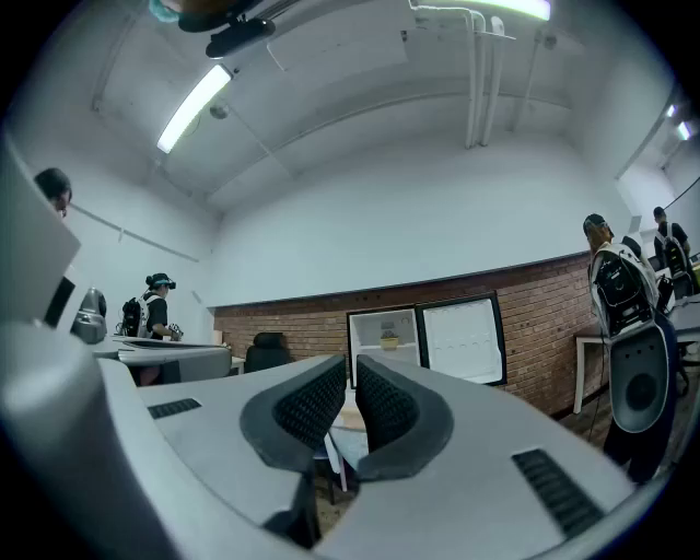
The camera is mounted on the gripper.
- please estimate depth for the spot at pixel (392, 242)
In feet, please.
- 4 feet
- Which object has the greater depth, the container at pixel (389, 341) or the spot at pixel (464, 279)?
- the spot at pixel (464, 279)
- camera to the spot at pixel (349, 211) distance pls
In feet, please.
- 5 feet
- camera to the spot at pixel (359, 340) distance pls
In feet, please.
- 3 feet
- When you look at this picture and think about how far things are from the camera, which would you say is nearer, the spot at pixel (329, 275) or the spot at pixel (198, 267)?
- the spot at pixel (329, 275)
